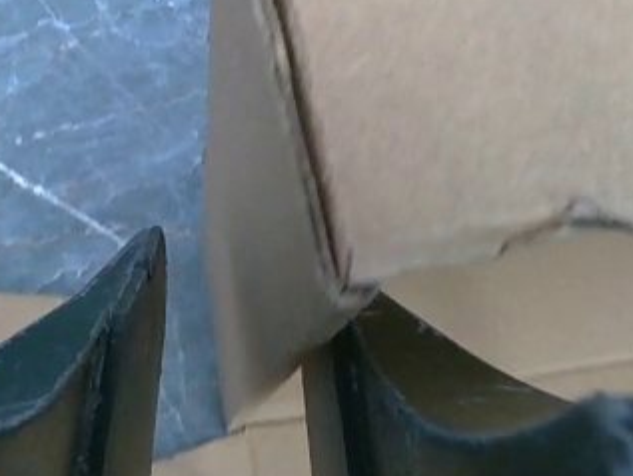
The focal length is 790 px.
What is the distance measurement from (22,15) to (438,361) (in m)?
0.239

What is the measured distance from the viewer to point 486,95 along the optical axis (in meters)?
0.079

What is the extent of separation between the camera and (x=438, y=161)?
0.249 feet

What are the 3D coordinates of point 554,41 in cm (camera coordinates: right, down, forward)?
(2.5, -2.0, 8.2)

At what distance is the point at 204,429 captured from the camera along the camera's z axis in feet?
0.781

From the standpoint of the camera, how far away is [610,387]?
0.261 m

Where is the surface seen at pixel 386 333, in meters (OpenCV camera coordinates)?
(0.008, 0.011, 0.098)

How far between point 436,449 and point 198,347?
20.3 cm

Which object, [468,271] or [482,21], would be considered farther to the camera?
[468,271]

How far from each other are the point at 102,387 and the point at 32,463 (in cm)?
2.8

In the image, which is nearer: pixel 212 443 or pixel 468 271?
pixel 212 443

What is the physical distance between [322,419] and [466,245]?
1.77 inches

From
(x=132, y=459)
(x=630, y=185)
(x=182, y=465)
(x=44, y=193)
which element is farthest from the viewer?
(x=44, y=193)

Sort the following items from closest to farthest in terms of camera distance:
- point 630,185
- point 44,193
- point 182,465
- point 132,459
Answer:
point 630,185, point 132,459, point 182,465, point 44,193

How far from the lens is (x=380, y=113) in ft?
0.252

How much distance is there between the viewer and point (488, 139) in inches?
3.04

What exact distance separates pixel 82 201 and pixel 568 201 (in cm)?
20.5

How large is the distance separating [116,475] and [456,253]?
4.6 cm

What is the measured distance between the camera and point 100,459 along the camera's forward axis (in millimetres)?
79

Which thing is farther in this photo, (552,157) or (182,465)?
(182,465)

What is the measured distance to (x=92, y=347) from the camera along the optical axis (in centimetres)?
9.0

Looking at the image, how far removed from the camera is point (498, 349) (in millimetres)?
259

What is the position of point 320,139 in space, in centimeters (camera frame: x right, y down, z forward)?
(0.0, -1.0, 7.6)
